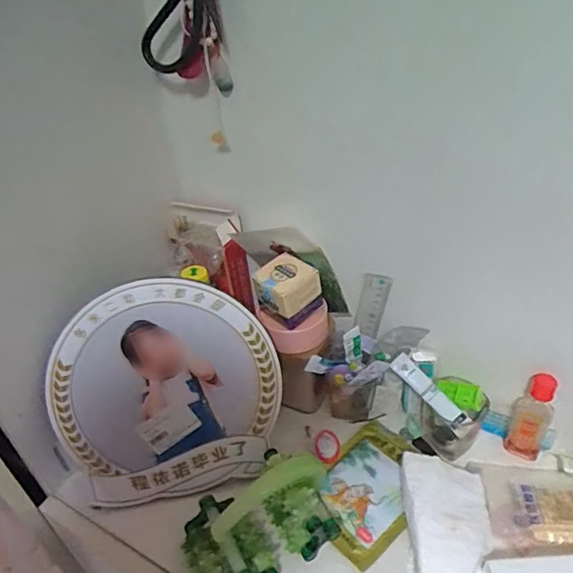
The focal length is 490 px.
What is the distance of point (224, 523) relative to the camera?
1.506 ft

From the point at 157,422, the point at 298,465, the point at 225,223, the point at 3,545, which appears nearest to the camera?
the point at 298,465

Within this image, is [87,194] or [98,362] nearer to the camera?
[98,362]

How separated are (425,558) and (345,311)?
0.271m

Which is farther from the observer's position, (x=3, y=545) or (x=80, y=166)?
(x=3, y=545)

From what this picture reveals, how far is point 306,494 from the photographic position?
471mm

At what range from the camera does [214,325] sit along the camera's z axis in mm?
520

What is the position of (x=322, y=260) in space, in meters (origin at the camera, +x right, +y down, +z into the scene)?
(0.041, -0.030, 0.572)

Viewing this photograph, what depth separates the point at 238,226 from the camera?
1.990ft

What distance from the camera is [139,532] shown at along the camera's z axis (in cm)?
55.2

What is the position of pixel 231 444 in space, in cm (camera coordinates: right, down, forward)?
(-6.1, 17.5, 54.8)

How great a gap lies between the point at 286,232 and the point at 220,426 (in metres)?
0.224

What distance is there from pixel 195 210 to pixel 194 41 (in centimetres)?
18.8

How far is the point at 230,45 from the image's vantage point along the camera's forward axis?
0.475 meters

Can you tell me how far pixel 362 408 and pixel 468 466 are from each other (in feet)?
0.443

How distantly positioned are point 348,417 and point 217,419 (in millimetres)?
180

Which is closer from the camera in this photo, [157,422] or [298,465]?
[298,465]

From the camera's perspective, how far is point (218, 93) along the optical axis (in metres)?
0.531

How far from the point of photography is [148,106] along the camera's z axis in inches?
21.44

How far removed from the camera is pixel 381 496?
535 millimetres

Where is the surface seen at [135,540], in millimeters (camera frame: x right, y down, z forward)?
(-168, 283, 552)

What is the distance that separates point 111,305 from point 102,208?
6.99 inches

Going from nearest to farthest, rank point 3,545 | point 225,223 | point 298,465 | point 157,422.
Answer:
point 298,465 → point 157,422 → point 225,223 → point 3,545
